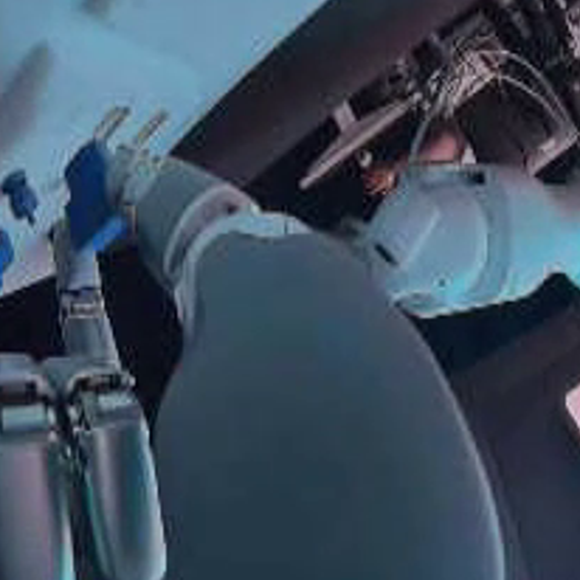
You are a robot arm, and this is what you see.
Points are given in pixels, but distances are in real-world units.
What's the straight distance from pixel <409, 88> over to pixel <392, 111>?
The 3D distance between pixel <409, 88> and pixel <392, 111> comes to 0.10m.

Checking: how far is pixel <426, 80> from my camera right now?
In this image, the depth of pixel <426, 80> is roughly 1.33m.

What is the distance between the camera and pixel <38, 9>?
Pixel <38, 9> is at a depth of 0.08m.

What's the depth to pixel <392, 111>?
The z-distance from the camera to pixel <392, 111> is 1.50m.

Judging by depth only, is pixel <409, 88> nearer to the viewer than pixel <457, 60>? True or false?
false

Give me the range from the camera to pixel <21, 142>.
The photo places pixel <21, 142> at a depth of 0.12m.

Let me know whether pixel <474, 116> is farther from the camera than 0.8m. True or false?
true

